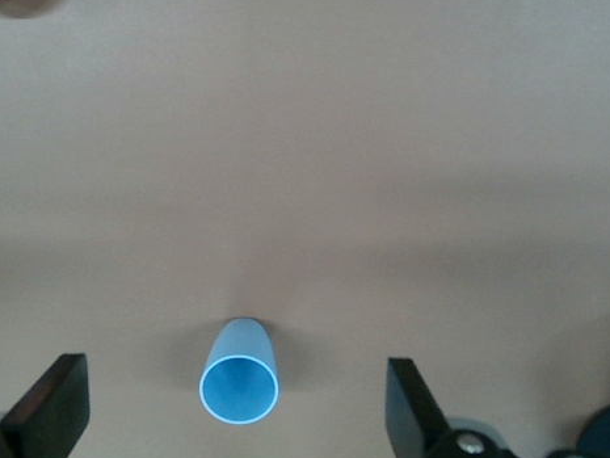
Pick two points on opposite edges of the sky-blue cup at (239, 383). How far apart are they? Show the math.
Real span ~ 11.6 cm
Opposite edges: (239, 318), (239, 424)
Span in pixels = 424 - 318 = 106 px
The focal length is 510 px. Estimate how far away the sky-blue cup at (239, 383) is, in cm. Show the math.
Distance = focal length * real span / span in pixels = 510 * 11.6 / 106 = 55.8 cm
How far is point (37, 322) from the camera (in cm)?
61.3
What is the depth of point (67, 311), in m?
0.609
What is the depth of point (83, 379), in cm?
14.7
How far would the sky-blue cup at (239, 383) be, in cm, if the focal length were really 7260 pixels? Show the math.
Distance = focal length * real span / span in pixels = 7260 * 11.6 / 106 = 794.5 cm
